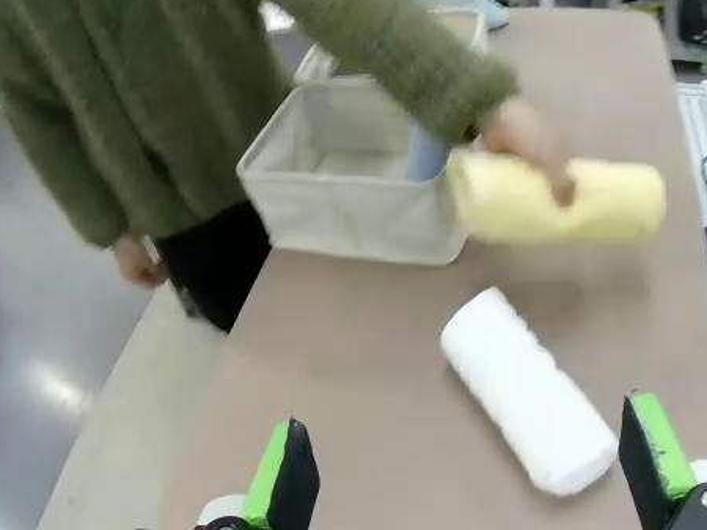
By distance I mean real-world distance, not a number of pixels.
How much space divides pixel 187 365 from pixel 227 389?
1252 mm

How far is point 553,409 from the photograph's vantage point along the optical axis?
0.489 meters

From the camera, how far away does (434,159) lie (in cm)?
69.9

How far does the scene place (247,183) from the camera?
0.729m

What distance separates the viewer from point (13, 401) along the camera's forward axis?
193.4 cm

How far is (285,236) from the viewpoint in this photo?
0.792 metres

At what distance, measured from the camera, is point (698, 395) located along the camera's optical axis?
0.522m

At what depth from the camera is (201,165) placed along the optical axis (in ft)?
2.798

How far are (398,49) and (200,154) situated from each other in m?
0.409

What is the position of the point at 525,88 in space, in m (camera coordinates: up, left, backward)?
(0.310, -0.298, -0.935)

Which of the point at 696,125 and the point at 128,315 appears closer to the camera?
the point at 696,125

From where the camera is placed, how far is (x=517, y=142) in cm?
52.8

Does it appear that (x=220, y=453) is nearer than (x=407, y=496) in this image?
No

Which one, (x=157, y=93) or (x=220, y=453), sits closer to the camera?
(x=220, y=453)

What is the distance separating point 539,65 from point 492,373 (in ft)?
2.258

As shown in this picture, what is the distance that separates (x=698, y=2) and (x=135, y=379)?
2.933 meters

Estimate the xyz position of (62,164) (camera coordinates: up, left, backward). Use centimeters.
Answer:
(14.6, 43.3, -76.0)

